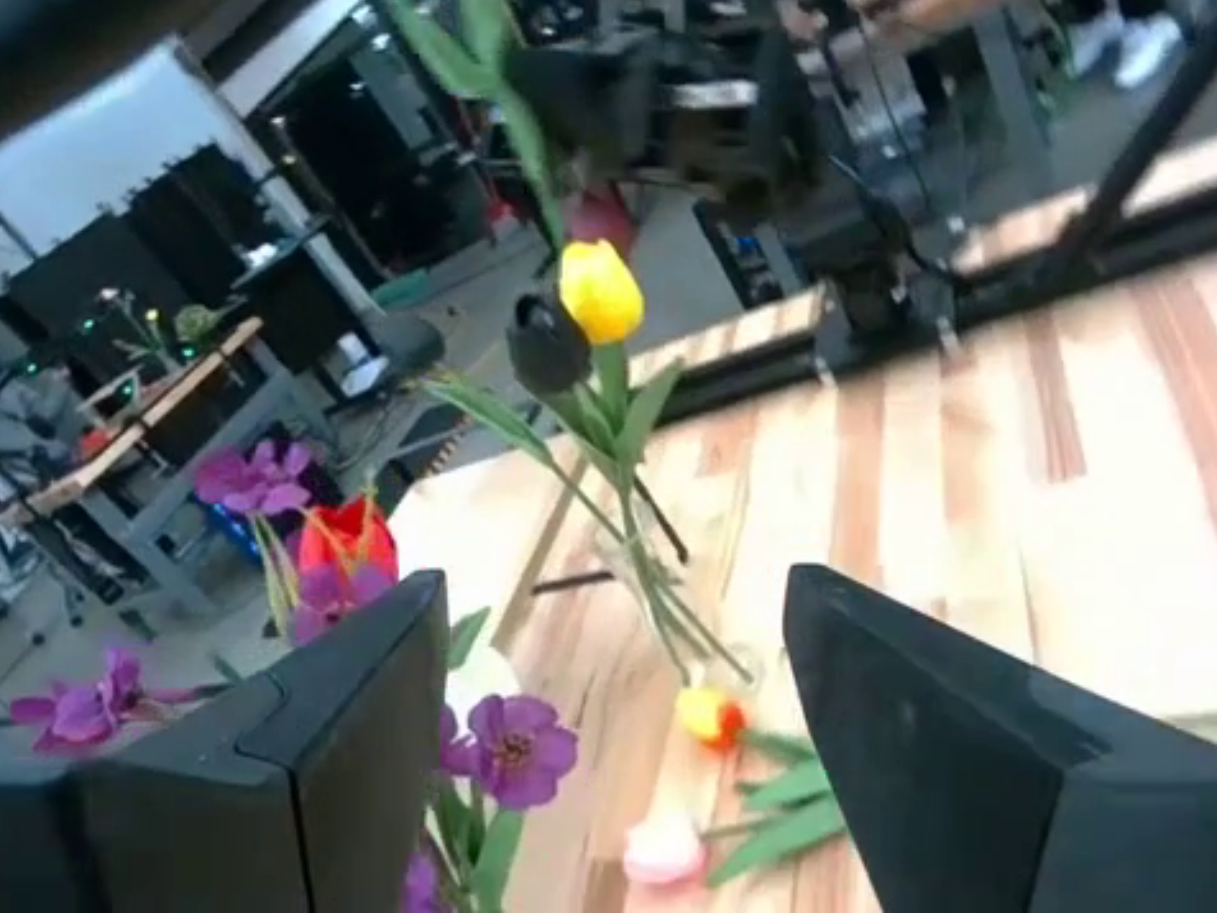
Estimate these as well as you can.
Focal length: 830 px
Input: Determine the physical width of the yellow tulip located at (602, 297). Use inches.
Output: Roughly 1.3 in.
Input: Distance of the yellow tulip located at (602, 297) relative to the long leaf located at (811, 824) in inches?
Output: Roughly 11.7 in.
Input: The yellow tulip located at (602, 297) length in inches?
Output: Roughly 1.8 in.
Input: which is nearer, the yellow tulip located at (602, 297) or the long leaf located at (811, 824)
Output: The yellow tulip.
